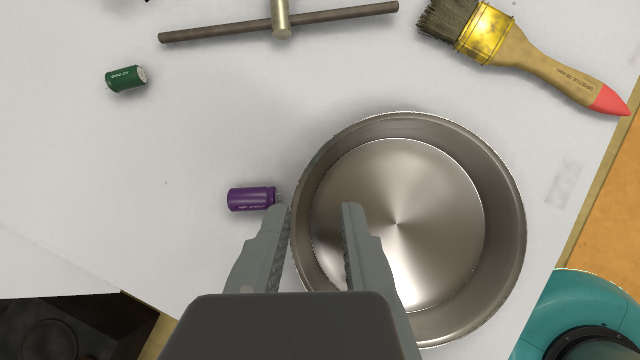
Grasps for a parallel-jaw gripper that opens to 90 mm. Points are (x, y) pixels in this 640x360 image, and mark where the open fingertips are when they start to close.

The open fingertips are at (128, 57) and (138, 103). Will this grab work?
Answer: Yes

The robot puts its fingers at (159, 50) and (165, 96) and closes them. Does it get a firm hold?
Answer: No

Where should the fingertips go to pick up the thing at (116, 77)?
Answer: [[123, 60], [136, 104]]

